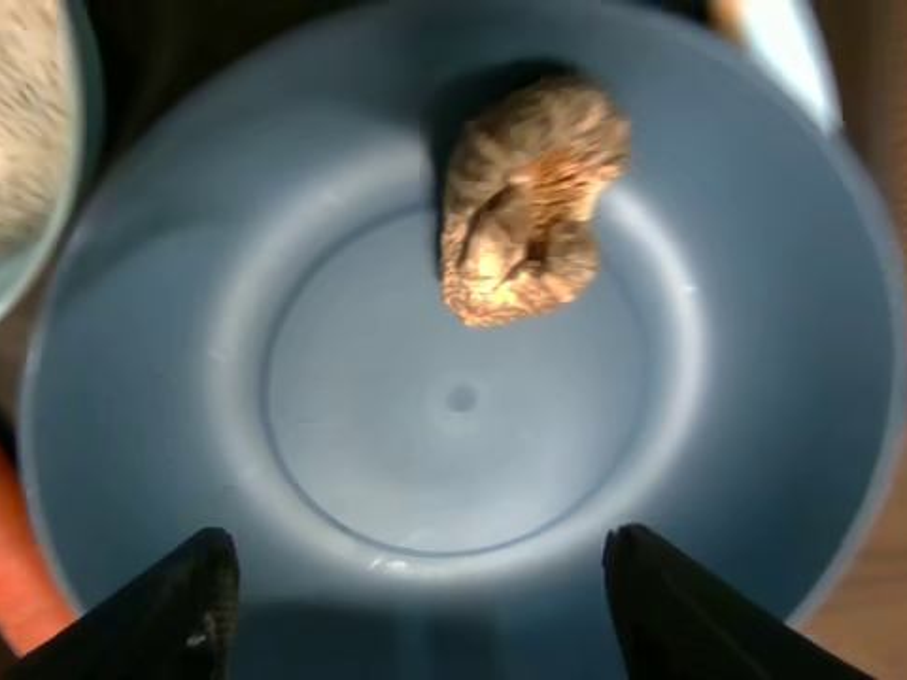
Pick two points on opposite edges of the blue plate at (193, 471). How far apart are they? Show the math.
Actual span ≈ 18.7 cm
Opposite edges: (34, 340), (904, 340)
Span in the image = 904 - 34 = 870 px
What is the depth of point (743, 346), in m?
0.173
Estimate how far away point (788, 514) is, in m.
0.170
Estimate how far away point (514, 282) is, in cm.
15.1
